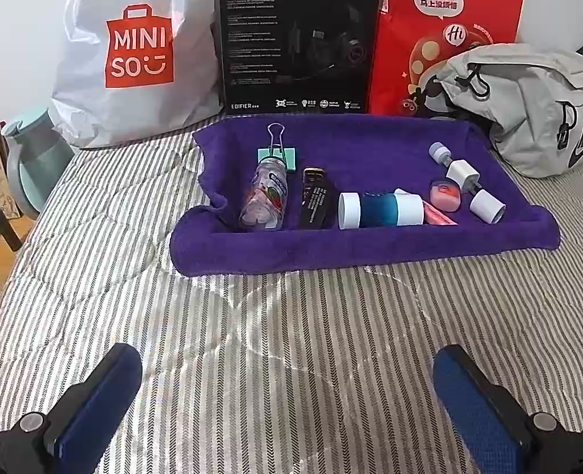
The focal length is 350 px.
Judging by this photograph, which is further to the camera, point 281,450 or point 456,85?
point 456,85

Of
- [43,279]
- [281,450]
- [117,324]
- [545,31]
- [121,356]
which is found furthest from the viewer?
[545,31]

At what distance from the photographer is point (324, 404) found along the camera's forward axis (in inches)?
8.48

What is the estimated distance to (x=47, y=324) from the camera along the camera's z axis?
0.248m

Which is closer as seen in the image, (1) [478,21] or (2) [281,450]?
(2) [281,450]

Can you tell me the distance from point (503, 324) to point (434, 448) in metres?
0.128

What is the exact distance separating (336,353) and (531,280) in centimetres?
21.8

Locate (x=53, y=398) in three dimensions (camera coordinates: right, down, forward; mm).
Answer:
(-183, 123, 203)

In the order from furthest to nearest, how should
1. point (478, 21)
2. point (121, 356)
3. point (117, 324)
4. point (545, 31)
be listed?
1. point (545, 31)
2. point (478, 21)
3. point (117, 324)
4. point (121, 356)

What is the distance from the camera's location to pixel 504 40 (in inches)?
15.79

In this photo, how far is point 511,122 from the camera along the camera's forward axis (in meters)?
0.381

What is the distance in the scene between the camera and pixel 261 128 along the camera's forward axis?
1.348 feet

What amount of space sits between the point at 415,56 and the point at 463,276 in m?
0.312

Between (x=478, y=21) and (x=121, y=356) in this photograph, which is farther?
(x=478, y=21)

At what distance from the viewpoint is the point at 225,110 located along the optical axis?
0.502 meters

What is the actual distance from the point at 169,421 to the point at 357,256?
195 mm

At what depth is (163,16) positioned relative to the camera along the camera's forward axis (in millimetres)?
324

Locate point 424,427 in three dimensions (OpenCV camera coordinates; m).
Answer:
(0.091, 0.128, 0.200)

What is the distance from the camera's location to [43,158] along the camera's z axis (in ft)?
1.403

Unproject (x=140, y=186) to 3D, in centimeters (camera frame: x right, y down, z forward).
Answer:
(-17.4, -5.9, 37.7)

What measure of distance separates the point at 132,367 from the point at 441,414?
0.207m

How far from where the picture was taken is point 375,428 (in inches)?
7.95
